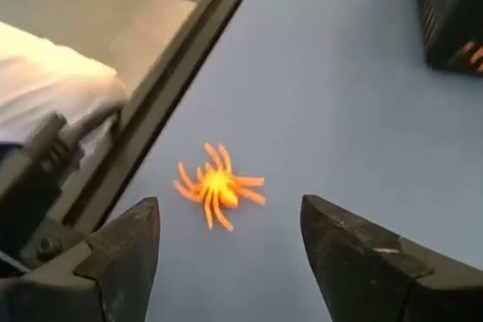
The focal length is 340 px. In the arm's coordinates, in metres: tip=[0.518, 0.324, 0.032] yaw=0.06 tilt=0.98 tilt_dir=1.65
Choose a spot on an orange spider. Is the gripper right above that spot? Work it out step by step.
Orange spider: pixel (219, 187)
Where the gripper would land: (226, 240)
Offset right in the picture ≈ -0.003 m
Offset up in the picture ≈ 0.021 m
Picture right, in the arm's axes = (cos(yaw), sin(yaw)) = (cos(0.06), sin(0.06)) = (0.998, 0.060)
Picture up, in the arm's axes = (-sin(yaw), cos(yaw)) = (-0.060, 0.998)
Move = offset right × picture right + offset up × picture up = -0.003 × (0.998, 0.060) + 0.021 × (-0.060, 0.998) = (-0.004, 0.021) m
Goal = tip + move = (0.518, 0.324) + (-0.004, 0.021) = (0.514, 0.345) m
Length of the move = √((-0.004)² + 0.021²) = 0.021 m
Lined up (within 0.02 m)? 0.021 ≥ 0.02, so no
